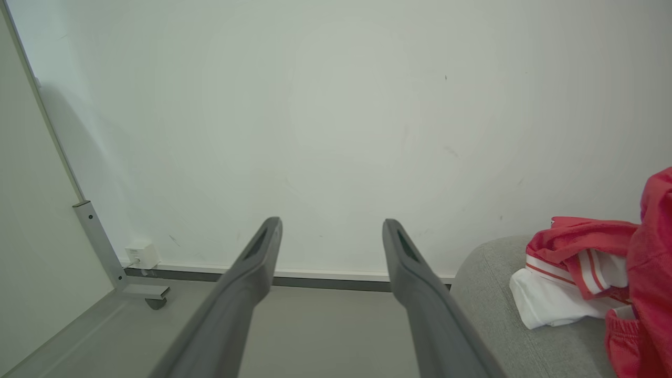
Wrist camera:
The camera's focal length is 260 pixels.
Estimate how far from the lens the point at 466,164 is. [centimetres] about 59.6 cm
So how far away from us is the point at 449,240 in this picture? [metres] about 0.687 m
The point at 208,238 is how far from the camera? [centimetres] about 85.2 cm
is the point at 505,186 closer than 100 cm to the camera yes
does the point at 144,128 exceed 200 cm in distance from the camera no
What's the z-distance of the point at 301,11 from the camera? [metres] about 0.541 m
